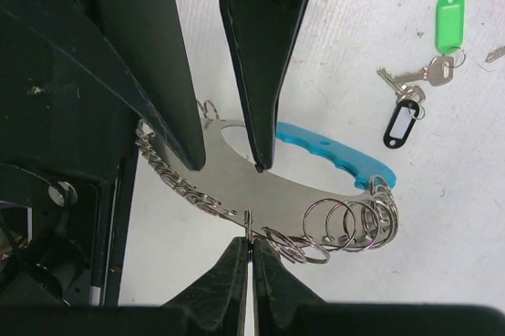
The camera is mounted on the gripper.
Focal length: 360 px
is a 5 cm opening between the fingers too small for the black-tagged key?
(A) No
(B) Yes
(A)
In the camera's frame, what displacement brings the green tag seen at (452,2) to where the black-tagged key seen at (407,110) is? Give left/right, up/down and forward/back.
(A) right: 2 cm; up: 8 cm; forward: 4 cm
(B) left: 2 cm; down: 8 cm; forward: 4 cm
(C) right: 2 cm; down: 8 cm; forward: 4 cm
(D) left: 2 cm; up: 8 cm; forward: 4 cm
(B)
